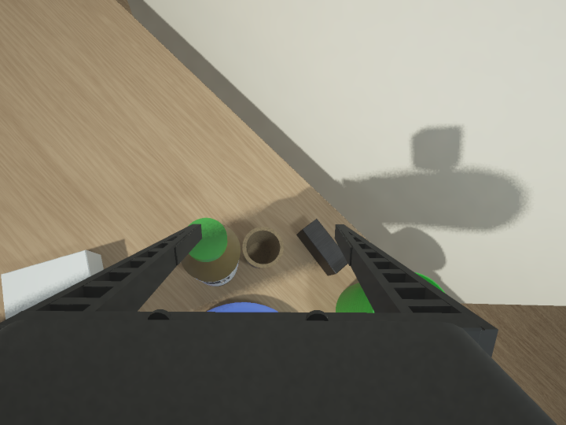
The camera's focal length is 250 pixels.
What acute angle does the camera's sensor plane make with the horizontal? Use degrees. 22°.
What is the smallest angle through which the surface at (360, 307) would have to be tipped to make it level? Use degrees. 88°.
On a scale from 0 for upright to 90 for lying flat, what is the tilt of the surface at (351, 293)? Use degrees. 5°.
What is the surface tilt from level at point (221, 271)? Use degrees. 69°.
